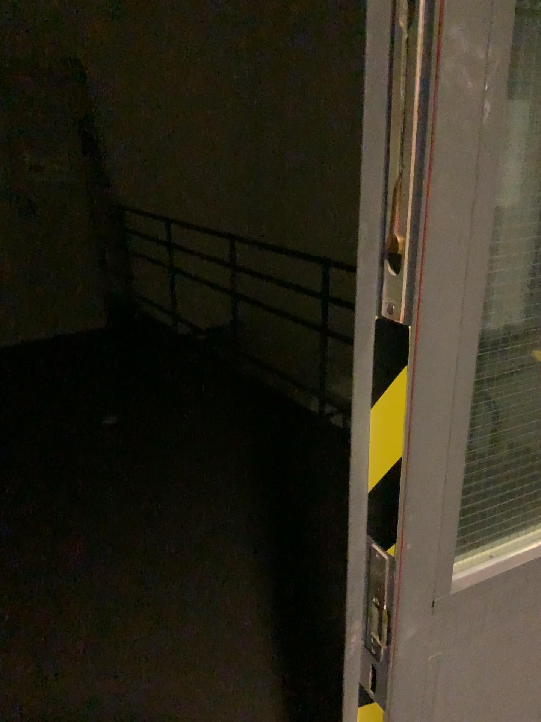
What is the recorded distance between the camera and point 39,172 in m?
4.36

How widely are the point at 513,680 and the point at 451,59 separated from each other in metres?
0.72

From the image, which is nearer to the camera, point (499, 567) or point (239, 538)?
point (499, 567)

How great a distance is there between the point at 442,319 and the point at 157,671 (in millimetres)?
1645

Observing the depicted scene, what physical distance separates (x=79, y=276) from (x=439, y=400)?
4513 millimetres

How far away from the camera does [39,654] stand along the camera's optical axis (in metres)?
1.83

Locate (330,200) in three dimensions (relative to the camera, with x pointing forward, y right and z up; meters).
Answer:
(4.68, 0.47, 1.19)

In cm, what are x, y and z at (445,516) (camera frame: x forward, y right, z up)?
(58, 17, -16)

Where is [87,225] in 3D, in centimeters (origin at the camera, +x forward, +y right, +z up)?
(463, -141, 98)

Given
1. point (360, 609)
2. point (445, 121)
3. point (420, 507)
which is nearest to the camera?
point (445, 121)

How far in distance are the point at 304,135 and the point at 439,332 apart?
457 cm

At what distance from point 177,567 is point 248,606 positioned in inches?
12.9

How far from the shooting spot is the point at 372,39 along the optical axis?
1.75ft

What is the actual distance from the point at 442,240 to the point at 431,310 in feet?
0.20

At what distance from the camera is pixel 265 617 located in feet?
6.38

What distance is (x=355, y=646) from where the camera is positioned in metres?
0.66

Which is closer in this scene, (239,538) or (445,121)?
(445,121)

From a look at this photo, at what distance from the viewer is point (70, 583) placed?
2.10 m

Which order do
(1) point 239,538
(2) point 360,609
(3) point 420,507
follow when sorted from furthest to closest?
1. (1) point 239,538
2. (2) point 360,609
3. (3) point 420,507

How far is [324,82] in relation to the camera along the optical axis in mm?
4453

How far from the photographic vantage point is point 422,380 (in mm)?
532

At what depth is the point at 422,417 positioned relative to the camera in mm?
540
